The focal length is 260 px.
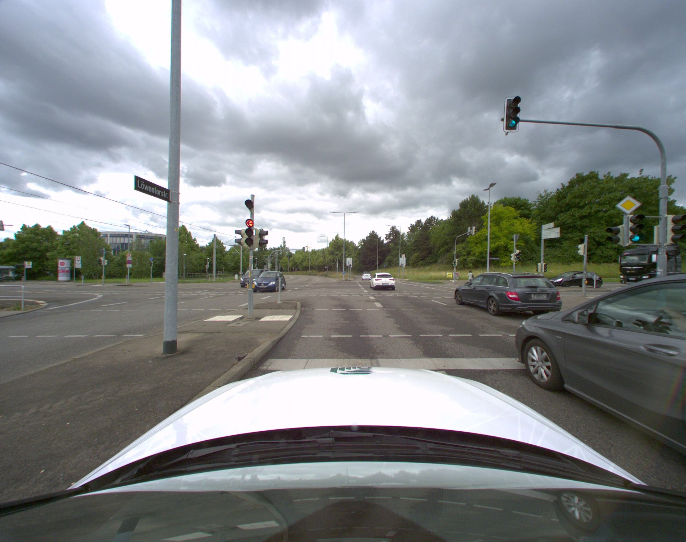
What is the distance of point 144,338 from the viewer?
5.48 meters

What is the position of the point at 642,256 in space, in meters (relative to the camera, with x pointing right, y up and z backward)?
(26.52, 1.14, -23.08)

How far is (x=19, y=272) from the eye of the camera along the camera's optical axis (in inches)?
2033

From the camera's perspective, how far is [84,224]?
5499cm

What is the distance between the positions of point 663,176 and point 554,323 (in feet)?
30.7

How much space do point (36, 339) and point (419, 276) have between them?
4202cm

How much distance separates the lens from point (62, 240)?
53008mm

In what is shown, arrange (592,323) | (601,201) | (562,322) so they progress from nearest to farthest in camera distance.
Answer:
(592,323) < (562,322) < (601,201)

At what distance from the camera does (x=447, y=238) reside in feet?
190

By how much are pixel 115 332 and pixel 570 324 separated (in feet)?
30.8

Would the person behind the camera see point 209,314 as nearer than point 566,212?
Yes

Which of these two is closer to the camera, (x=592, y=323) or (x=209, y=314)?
(x=592, y=323)

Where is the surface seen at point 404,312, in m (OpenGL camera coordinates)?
(2.04, -1.52, -9.21)

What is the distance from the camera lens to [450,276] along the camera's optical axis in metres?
38.0

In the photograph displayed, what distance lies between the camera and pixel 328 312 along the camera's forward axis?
9370 mm

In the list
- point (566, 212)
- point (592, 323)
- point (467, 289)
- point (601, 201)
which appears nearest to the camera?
point (592, 323)

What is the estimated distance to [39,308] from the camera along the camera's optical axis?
11056 millimetres

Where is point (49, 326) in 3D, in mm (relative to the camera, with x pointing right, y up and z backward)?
(-8726, -1646, -7498)

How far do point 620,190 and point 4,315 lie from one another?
6496 centimetres

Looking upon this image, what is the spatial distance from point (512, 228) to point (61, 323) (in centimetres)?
5373

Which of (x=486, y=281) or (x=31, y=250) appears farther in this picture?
(x=31, y=250)

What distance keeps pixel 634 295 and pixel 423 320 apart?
227 inches

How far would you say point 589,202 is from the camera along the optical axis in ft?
140
